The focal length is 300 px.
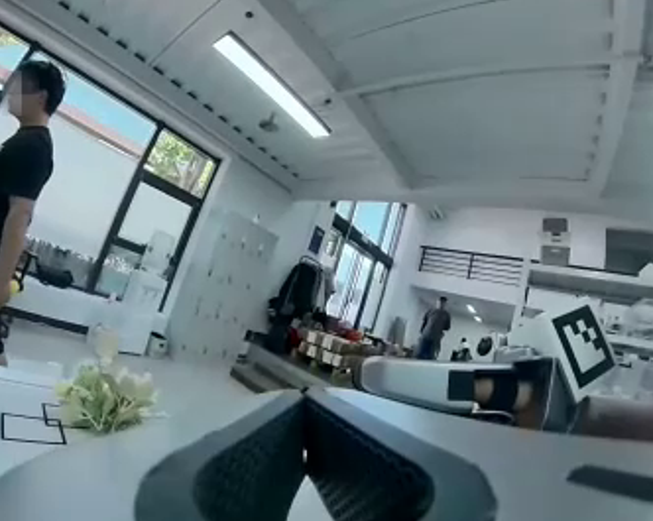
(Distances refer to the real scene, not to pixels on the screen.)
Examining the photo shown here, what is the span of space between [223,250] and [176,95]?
6.262ft

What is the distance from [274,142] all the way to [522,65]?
9.586ft

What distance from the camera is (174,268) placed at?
345.5 cm

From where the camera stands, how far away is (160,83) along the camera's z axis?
2.609m

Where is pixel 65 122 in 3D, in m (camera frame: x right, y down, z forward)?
(-2.705, -1.422, 2.210)

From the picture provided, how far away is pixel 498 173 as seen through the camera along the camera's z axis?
2850 mm

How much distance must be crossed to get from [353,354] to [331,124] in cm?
300.3

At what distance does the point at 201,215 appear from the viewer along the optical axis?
141.57 inches

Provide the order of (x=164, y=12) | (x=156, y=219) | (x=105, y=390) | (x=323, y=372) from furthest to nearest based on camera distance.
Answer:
(x=323, y=372) → (x=156, y=219) → (x=164, y=12) → (x=105, y=390)

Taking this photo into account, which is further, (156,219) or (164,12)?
(156,219)

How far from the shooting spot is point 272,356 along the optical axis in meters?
3.886

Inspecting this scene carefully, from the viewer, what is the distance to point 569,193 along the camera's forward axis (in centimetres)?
236.2

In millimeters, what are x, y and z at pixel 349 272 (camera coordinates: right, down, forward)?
(441, 232, 5749)

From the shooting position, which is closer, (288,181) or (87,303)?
(87,303)

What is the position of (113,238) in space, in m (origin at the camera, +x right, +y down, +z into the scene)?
(-2.413, -0.219, 2.850)

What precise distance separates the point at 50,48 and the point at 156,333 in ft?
10.930

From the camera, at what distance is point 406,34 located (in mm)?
1616

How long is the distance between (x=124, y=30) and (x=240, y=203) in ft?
8.205

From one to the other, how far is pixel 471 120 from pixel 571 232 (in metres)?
1.276

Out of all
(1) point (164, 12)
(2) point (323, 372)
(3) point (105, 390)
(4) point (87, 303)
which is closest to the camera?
(3) point (105, 390)

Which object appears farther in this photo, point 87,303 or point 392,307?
point 392,307

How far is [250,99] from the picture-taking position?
2.797 meters

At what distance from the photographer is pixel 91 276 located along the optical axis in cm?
271.8
